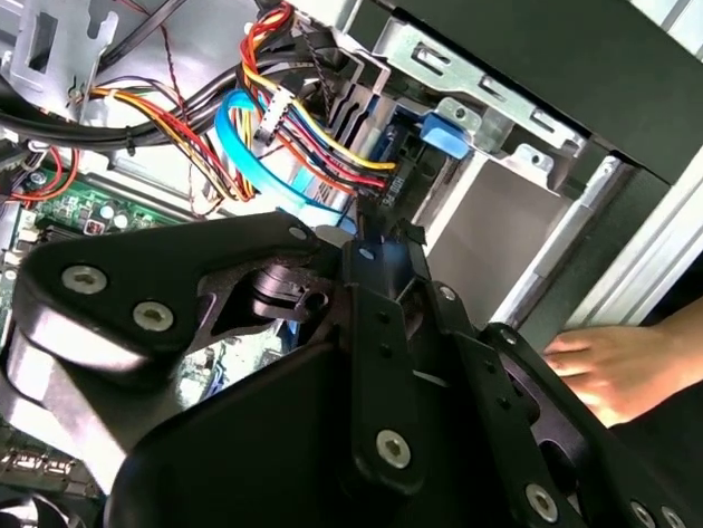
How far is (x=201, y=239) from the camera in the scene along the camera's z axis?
0.092 metres

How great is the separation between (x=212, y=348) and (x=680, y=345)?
42.0 centimetres

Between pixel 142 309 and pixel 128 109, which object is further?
pixel 128 109

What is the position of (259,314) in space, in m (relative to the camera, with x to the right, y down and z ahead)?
(-0.023, 0.013, 0.112)

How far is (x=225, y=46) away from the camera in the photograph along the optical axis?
0.884 feet

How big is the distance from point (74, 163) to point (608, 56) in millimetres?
275

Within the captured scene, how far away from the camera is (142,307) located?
0.231 ft

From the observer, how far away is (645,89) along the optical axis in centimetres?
14.5

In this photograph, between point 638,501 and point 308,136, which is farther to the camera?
point 308,136

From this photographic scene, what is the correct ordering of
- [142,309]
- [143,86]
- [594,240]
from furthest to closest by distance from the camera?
1. [143,86]
2. [594,240]
3. [142,309]

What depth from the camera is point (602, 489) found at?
84 mm

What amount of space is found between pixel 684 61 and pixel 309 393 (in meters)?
0.161

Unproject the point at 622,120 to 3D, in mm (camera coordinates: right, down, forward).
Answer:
(92, -49, 149)

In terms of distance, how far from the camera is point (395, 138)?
0.537ft

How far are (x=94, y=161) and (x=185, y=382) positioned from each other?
184mm

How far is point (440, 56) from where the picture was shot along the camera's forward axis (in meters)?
0.135

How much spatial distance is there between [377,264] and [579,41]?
0.313 feet

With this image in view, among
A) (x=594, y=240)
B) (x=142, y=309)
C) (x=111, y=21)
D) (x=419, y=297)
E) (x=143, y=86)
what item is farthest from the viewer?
(x=143, y=86)

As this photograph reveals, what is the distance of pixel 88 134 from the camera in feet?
0.708

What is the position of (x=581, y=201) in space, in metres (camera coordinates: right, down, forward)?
(0.087, -0.024, 0.167)

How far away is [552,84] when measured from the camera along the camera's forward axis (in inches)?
5.50

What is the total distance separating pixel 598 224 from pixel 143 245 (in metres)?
0.157
